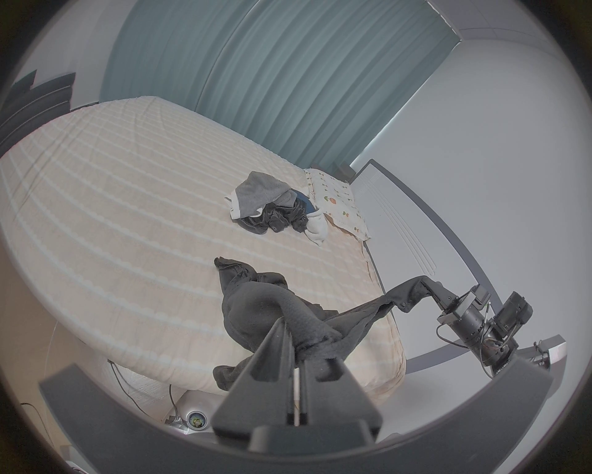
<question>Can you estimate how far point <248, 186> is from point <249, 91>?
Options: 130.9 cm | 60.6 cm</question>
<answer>130.9 cm</answer>
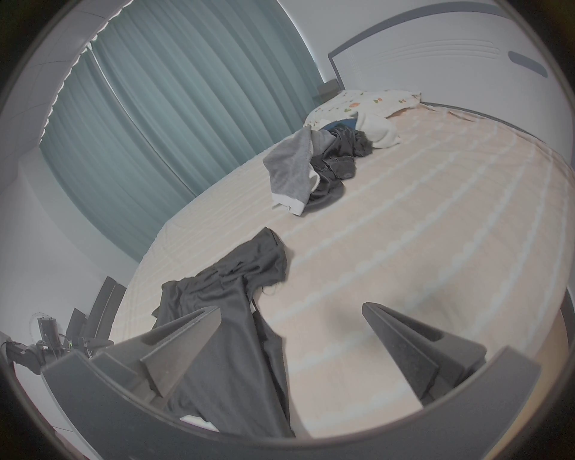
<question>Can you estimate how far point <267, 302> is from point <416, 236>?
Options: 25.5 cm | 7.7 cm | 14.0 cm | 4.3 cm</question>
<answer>25.5 cm</answer>
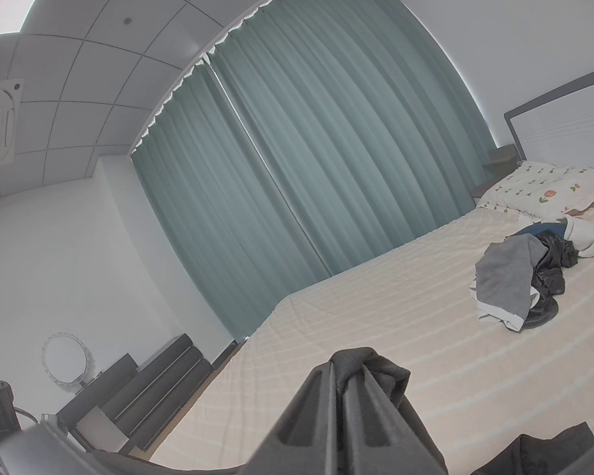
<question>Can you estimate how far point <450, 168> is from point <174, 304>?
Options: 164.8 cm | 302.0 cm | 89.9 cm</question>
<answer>302.0 cm</answer>
